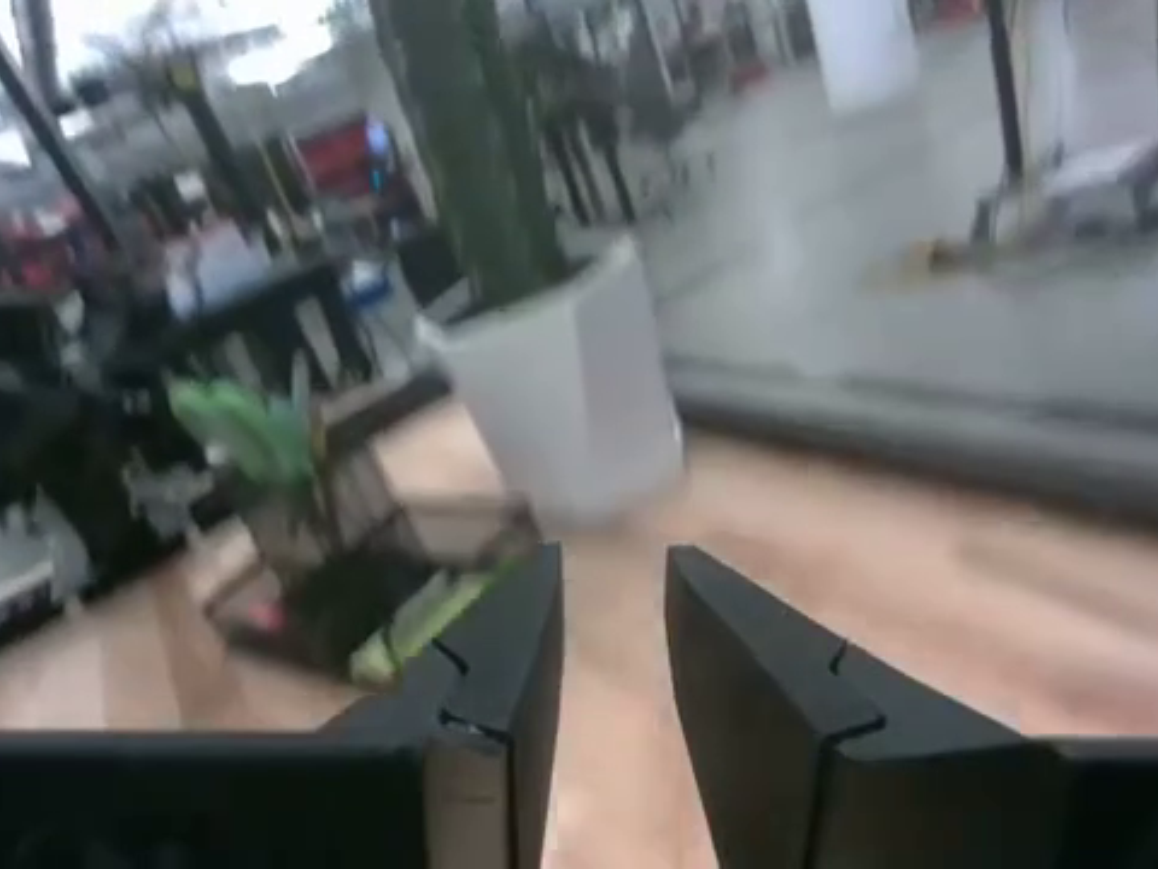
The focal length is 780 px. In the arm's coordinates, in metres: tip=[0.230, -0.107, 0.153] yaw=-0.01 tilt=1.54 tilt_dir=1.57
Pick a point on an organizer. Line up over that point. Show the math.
Organizer: pixel (334, 580)
Where the gripper would land: below the picture
Error right in the picture ≈ -0.183 m
Error up in the picture ≈ 0.299 m
Picture right, in the arm's axes = (cos(yaw), sin(yaw)) = (cos(-0.01), sin(-0.01)) = (1.000, -0.010)
Picture up, in the arm's axes = (-sin(yaw), cos(yaw)) = (0.010, 1.000)
Move = error right * picture right + error up * picture up = -0.183 * (1.000, -0.010) + 0.299 * (0.010, 1.000) = (-0.180, 0.301) m
Target = tip + move = (0.230, -0.107) + (-0.180, 0.301) = (0.050, 0.194) m
Distance to move = sqrt((-0.180)^2 + 0.301^2) = 0.351 m
Lined up before the move (within 0.02 m)? 0.351 >= 0.02, so no
